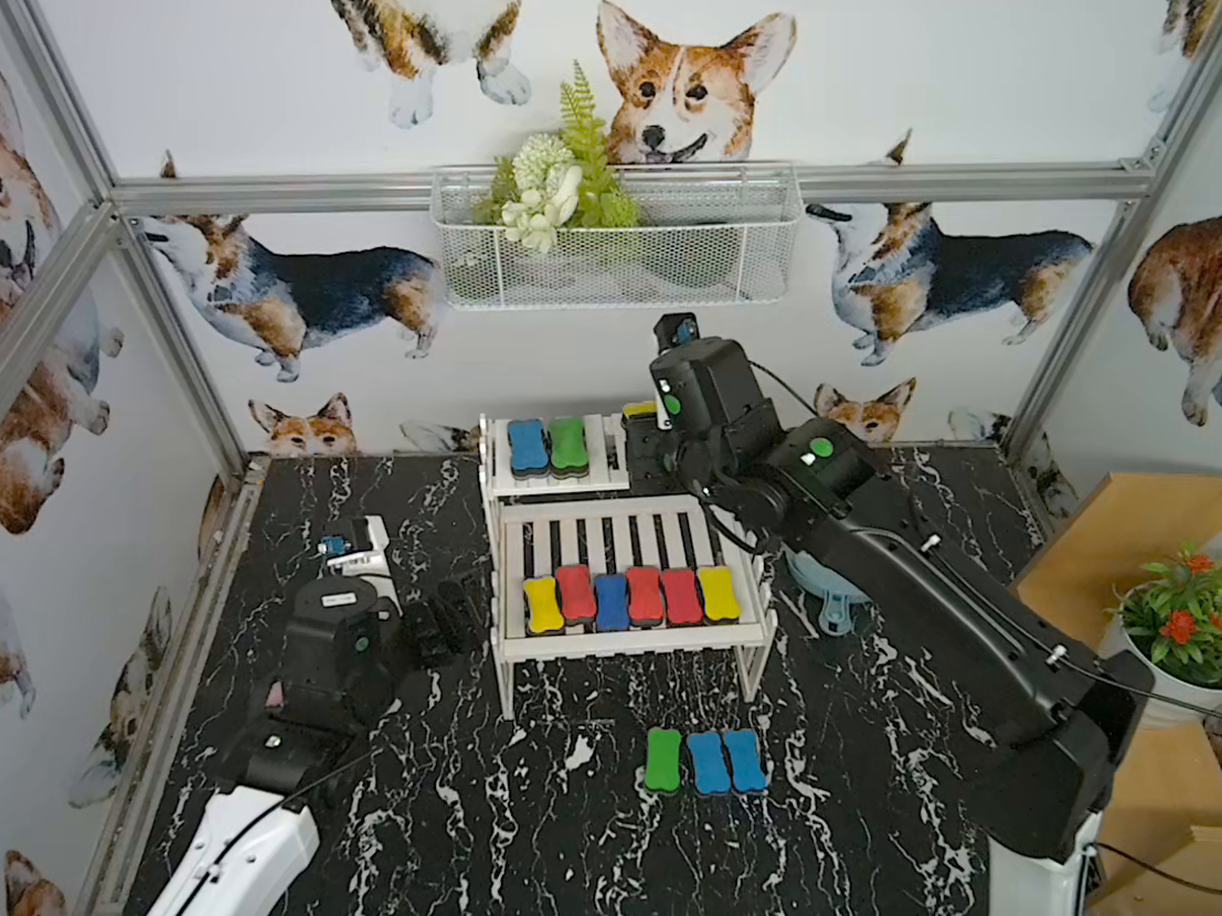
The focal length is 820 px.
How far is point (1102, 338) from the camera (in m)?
1.099
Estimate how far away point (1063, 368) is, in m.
1.142
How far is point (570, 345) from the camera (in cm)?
113.8
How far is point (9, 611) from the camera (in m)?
0.781
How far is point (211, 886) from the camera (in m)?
0.478
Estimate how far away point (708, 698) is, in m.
0.980
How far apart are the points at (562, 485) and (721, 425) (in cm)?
27.8
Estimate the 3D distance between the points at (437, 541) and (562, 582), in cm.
30.1
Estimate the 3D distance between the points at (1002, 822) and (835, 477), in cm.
24.4
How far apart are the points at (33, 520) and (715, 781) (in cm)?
74.7
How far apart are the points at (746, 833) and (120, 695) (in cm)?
73.8
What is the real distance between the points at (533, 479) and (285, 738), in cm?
36.2
